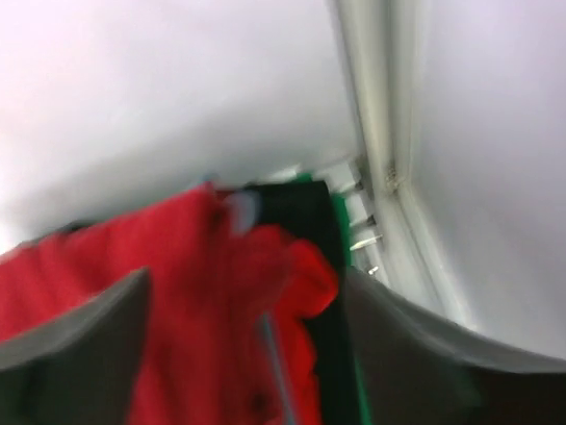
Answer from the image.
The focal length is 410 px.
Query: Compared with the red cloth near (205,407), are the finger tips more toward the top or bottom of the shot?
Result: The finger tips are nearer the top of the shot than the red cloth near (205,407).
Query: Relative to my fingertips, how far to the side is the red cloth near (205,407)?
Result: For the red cloth near (205,407): 1.8 centimeters to the left.
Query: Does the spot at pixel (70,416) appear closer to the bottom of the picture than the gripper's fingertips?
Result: Yes.
